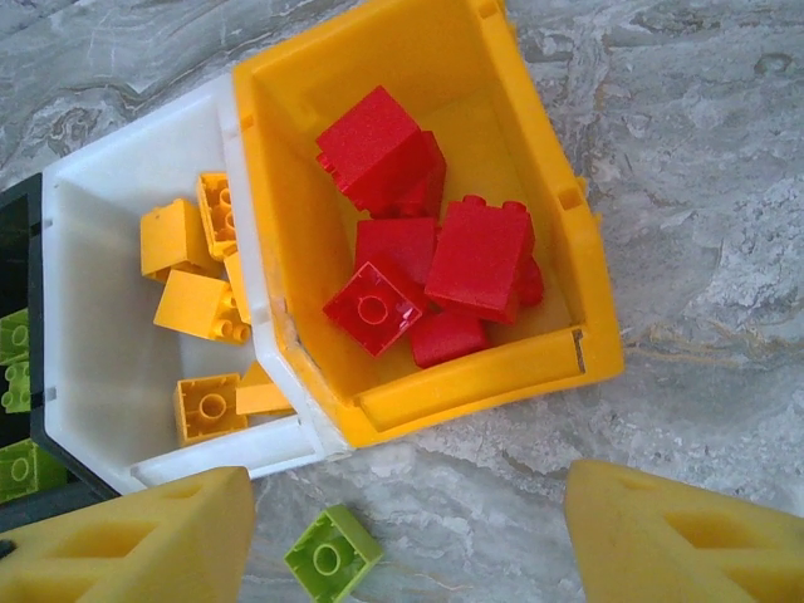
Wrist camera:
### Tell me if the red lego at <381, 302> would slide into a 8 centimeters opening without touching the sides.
yes

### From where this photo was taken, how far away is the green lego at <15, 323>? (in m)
0.321

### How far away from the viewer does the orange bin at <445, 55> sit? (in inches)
9.4

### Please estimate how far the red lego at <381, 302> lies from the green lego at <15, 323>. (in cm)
27.0

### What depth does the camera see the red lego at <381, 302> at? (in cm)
21.1

